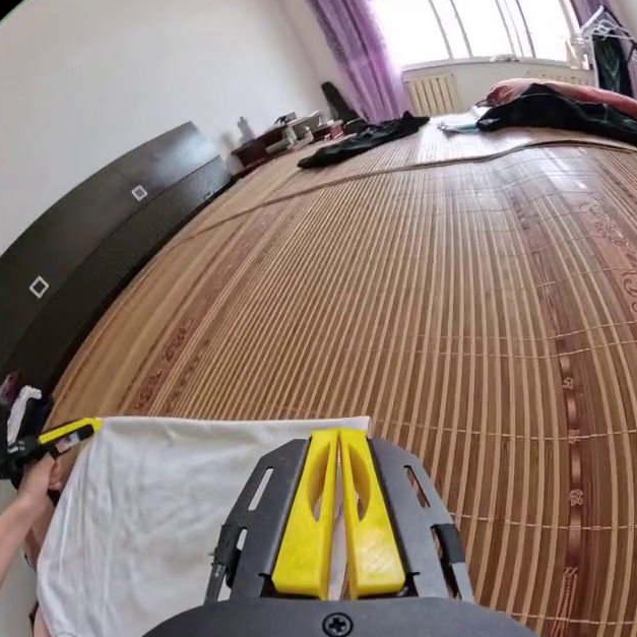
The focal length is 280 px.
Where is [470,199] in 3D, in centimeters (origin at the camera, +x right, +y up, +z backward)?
(27.9, 24.3, -49.4)

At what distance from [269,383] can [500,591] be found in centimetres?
33.4

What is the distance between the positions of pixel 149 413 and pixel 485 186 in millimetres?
777

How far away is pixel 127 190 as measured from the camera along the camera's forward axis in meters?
1.653

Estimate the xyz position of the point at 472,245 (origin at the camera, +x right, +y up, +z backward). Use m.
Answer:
(0.223, 0.120, -0.392)

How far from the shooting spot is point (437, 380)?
10.37 inches

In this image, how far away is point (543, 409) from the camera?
0.632 feet

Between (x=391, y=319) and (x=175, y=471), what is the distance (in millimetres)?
341

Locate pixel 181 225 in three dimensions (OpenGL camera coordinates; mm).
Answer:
(-983, 719, -1974)

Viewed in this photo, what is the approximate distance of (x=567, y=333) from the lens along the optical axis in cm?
22.7

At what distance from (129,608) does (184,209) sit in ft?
7.507

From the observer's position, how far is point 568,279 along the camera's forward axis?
10.31 inches

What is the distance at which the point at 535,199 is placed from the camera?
395 millimetres

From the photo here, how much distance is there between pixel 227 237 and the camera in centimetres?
92.9

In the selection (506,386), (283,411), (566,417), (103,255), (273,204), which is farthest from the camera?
(103,255)

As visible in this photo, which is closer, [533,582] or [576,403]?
[533,582]

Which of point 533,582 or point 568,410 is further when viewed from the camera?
point 568,410

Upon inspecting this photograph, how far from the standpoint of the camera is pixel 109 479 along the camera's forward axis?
0.358 meters

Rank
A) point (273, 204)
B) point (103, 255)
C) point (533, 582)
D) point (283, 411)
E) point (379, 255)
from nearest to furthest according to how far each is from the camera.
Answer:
1. point (533, 582)
2. point (283, 411)
3. point (379, 255)
4. point (273, 204)
5. point (103, 255)

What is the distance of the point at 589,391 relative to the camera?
0.575 ft

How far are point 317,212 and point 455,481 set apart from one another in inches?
26.70

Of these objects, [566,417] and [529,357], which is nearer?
[566,417]

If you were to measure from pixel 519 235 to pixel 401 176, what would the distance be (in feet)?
1.413
